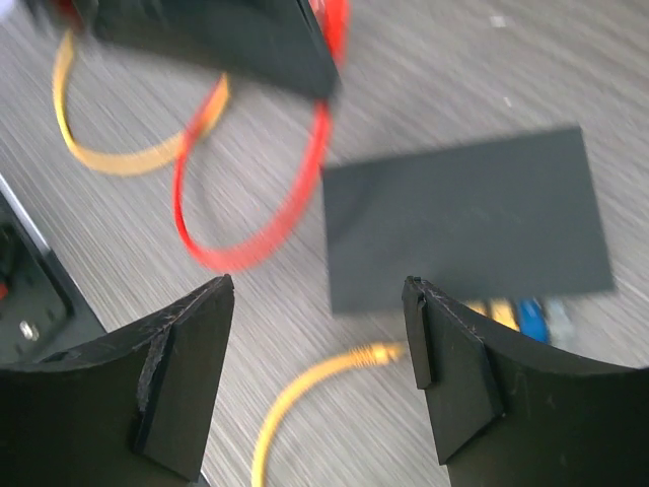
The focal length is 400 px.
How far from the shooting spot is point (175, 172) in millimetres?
325

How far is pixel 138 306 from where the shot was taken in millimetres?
312

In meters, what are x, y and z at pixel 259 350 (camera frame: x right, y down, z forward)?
(-0.047, 0.076, 0.279)

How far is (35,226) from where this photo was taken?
1.168 feet

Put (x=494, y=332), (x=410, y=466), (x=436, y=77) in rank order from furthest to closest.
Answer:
(x=436, y=77) > (x=410, y=466) > (x=494, y=332)

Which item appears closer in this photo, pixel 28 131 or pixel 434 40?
pixel 434 40

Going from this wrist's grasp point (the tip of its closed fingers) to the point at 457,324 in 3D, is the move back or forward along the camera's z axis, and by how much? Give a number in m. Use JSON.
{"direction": "back", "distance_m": 0.050}

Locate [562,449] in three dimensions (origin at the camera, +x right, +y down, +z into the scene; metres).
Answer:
(0.035, 0.031, 0.058)

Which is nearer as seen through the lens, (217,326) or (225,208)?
(217,326)

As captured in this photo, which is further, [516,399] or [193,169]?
[193,169]

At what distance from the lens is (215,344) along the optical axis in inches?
5.04

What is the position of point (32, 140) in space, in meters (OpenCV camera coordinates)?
(-0.282, -0.099, 0.378)

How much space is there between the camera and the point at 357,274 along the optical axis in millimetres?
245

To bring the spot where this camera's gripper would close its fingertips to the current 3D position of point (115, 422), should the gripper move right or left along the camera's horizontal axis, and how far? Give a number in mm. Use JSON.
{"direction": "left", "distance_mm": 34}

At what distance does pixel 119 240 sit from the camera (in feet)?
1.078

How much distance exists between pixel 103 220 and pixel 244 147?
0.140 meters

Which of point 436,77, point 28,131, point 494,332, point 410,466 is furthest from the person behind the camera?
point 28,131

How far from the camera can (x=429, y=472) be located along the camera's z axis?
0.776 feet

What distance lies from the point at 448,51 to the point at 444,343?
0.815 feet

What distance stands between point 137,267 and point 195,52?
243mm

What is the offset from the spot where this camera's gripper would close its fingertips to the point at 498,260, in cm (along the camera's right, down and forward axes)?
(10.1, -0.8, 7.6)

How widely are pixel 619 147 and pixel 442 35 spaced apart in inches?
5.55

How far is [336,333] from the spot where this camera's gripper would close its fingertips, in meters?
0.126

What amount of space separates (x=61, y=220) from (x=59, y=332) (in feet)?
0.321

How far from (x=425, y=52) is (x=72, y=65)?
33.5 cm

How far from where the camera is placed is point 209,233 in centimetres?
30.7

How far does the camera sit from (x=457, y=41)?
0.931 ft
